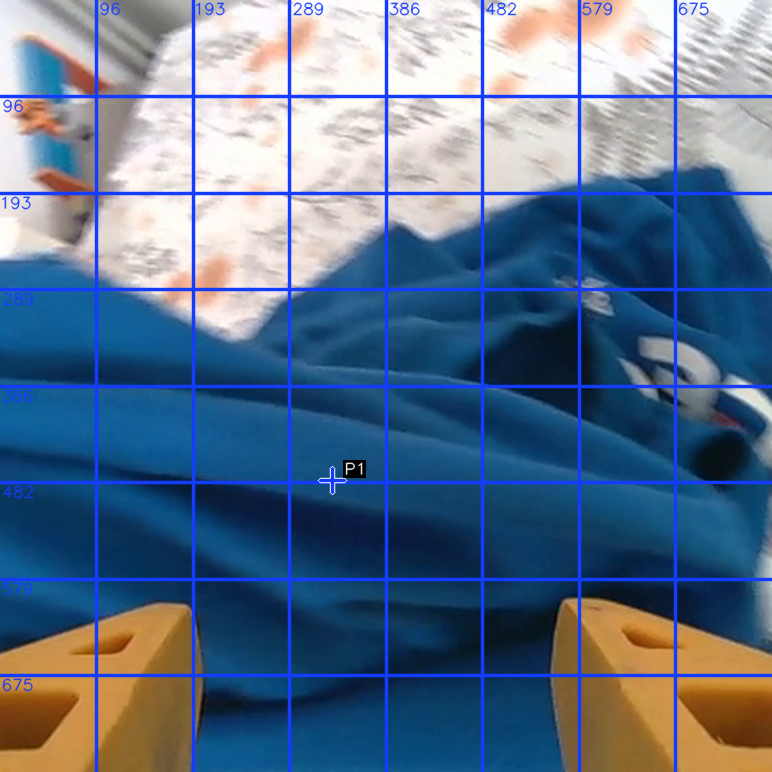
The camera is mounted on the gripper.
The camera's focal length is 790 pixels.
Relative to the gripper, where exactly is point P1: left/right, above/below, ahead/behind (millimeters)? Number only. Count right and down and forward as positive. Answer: -7, -2, +31
